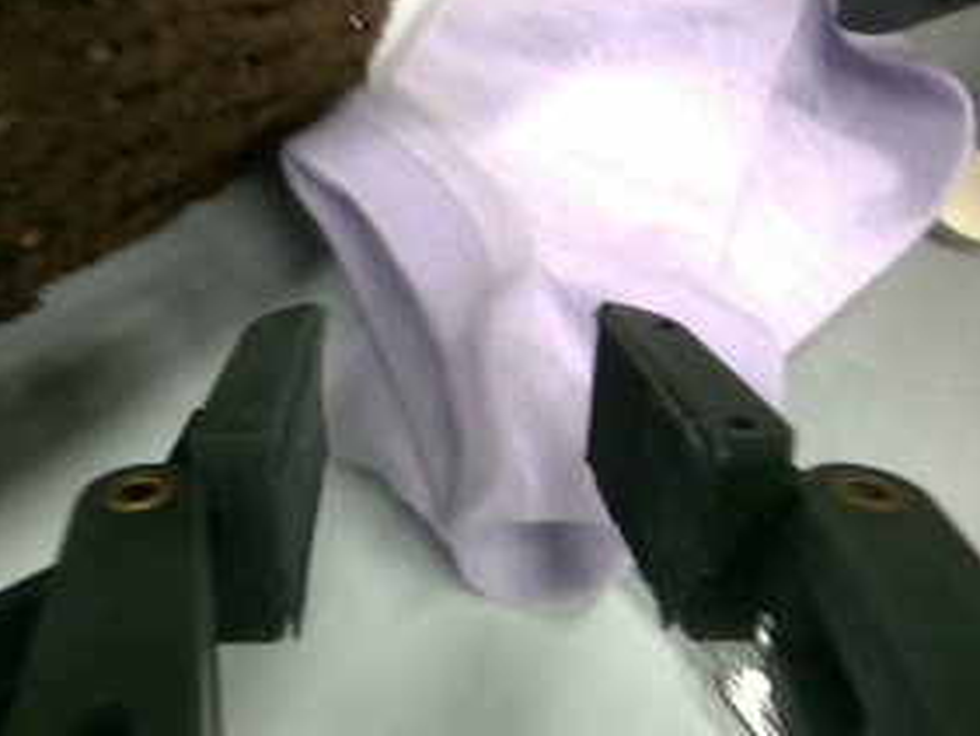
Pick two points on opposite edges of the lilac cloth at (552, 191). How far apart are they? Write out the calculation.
Real span ≈ 10.6 cm
Opposite edges: (404, 60), (781, 392)
Span in pixels = √((781 − 404)² + (392 − 60)²) = 502 px
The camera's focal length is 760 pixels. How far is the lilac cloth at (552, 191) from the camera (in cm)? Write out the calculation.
Distance from the camera = focal length × real span ÷ span in pixels = 760 × 10.6 ÷ 502 = 16.0 cm
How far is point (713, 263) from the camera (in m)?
0.163
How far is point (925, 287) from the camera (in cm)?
19.2
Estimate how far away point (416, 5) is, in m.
0.189
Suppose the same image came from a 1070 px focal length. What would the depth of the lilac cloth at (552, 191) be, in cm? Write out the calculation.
Distance from the camera = focal length × real span ÷ span in pixels = 1070 × 10.6 ÷ 502 = 22.6 cm
